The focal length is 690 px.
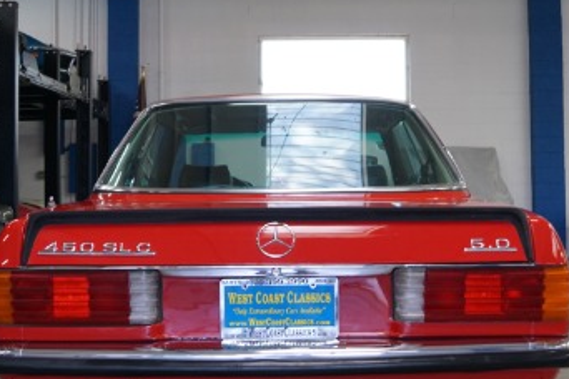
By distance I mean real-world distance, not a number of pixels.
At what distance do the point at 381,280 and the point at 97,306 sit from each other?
2.59 feet

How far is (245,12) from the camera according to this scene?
1097cm

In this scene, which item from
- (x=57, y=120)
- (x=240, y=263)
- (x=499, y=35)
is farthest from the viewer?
(x=499, y=35)

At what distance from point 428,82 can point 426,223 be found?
9235mm

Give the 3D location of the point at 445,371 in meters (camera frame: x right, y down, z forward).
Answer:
(0.43, 0.49, 1.82)

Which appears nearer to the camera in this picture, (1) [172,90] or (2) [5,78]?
(2) [5,78]

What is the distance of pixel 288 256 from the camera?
1865 millimetres

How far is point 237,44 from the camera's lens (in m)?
11.0

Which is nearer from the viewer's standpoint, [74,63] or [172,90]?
[74,63]

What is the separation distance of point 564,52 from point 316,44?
149 inches

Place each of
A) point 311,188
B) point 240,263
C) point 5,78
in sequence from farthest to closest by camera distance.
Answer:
point 5,78
point 311,188
point 240,263

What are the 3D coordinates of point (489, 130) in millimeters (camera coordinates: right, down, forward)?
(3166, -902, 10739)

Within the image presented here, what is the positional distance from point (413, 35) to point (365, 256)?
31.2ft

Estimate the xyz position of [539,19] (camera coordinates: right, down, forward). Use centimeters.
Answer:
(387, -257, 1066)

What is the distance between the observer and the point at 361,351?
5.95 ft

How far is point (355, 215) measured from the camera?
6.34 feet

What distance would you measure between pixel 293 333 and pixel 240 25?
9.62 metres

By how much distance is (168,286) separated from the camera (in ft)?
6.20

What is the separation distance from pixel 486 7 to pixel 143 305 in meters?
10.1

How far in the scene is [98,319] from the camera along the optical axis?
6.19ft

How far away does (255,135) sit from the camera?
2745mm

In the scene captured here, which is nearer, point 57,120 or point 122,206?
point 122,206

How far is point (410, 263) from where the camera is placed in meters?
1.89
